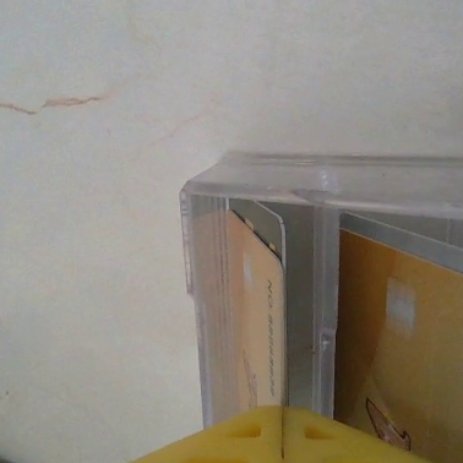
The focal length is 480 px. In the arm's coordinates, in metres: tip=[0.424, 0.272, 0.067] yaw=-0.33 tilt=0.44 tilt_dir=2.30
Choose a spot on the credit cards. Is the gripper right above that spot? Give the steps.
Credit cards: pixel (435, 355)
Spot straight below the gripper: (350, 334)
Error right in the image ≈ 0.026 m
Error up in the image ≈ 0.016 m, after correcting for the viewing angle (in raw pixels, the point is below the landing spot)
Image right, in the arm's axes = (cos(yaw), sin(yaw)) = (cos(-0.33), sin(-0.33)) = (0.946, -0.324)
Image up, in the arm's axes = (-sin(yaw), cos(yaw)) = (0.324, 0.946)
Move = error right × image right + error up × image up = 0.026 × (0.946, -0.324) + 0.016 × (0.324, 0.946) = (0.030, 0.007) m
Goal = tip + move = (0.424, 0.272) + (0.030, 0.007) = (0.454, 0.279) m
Distance to move = √(0.030² + 0.007²) = 0.031 m
Lined up (within 0.02 m)? 0.031 ≥ 0.02, so no
